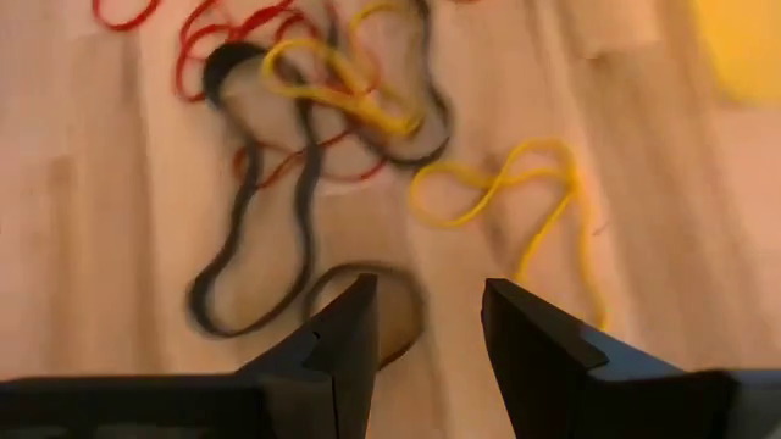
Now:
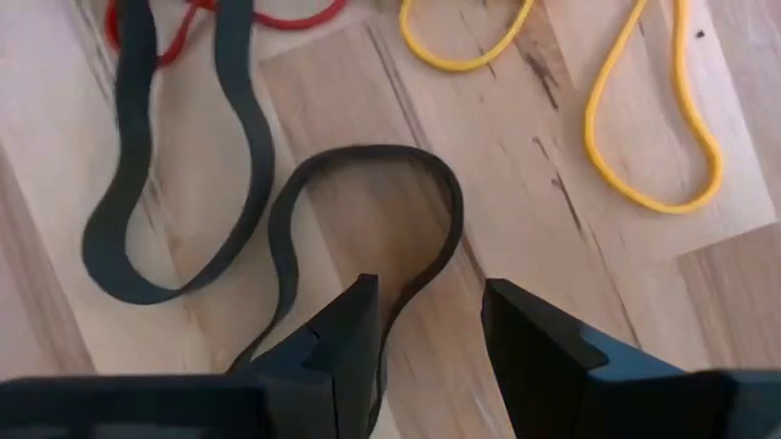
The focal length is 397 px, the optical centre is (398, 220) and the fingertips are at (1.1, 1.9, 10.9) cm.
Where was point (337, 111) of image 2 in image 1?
[360, 238]
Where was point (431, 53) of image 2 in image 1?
[425, 212]
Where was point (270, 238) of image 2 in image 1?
[301, 314]
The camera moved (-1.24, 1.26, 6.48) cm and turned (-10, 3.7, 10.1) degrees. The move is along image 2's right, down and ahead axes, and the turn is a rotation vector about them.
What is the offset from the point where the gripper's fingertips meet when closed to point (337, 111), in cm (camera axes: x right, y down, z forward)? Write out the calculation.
Same point in image 1: (360, 238)
Lens distortion: small
With the camera's turn undone = (360, 238) rotated by (10, -3.7, -10.1) degrees = (331, 177)
Parallax in y = 177 - 111 = 66 px
Pixels from centre = 177 - 220 = -43 px
Depth = (focal length * move down - pixels from centre * move ahead) / parallax = (397 * 1.26 - (-43) * 6.48) / 66 = (500.22 - (-278.64)) / 66 = 778.86 / 66 = 11.8 cm
Right of the camera = (x - centre x) * depth / focal length = (337 - 398) * 11.8 / 397 = -1.8 cm
Down from the camera = (y - centre y) * depth / focal length = (111 - 220) * 11.8 / 397 = -3.2 cm
Offset = (right, down, depth) - fingertips = (-1.8, -3.2, 11.8) - (1.1, 1.9, 10.9) = (-2.9, -5.1, 0.9) cm
Between the fingers? no
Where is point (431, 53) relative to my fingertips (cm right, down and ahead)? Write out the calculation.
Same point in image 1: (425, 212)
Lens distortion: small
With the camera's turn undone = (425, 212) rotated by (10, -3.7, -10.1) degrees = (392, 140)
Parallax in y = 140 - 53 = 87 px
Pixels from centre = 140 - 220 = -80 px
Depth = (focal length * move down - pixels from centre * move ahead) / parallax = (397 * 1.26 - (-80) * 6.48) / 87 = (500.22 - (-518.4)) / 87 = 1018.62 / 87 = 11.7 cm
Right of the camera = (x - centre x) * depth / focal length = (431 - 398) * 11.7 / 397 = 1.0 cm
Down from the camera = (y - centre y) * depth / focal length = (53 - 220) * 11.7 / 397 = -4.9 cm
Offset = (right, down, depth) - fingertips = (1.0, -4.9, 11.7) - (1.1, 1.9, 10.9) = (-0.1, -6.8, 0.8) cm
Between the fingers? no
